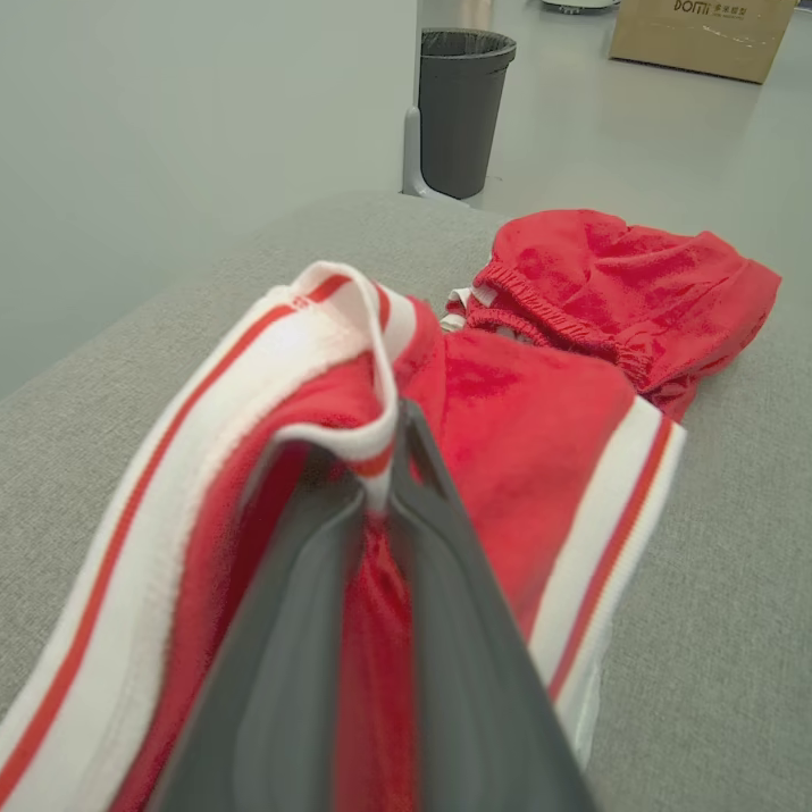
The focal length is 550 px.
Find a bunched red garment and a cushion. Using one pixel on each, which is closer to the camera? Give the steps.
Bunched red garment: pixel (630, 279), depth: about 34.9 cm
Cushion: pixel (789, 630), depth: about 23.8 cm
Compare the depths: 23.8 < 34.9
Closer: cushion
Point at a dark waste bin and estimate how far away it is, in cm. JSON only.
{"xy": [465, 108], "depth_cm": 117.4}
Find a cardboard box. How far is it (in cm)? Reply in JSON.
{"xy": [705, 33], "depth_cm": 208.9}
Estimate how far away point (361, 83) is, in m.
0.981
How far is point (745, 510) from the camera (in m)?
0.281
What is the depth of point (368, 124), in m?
1.044
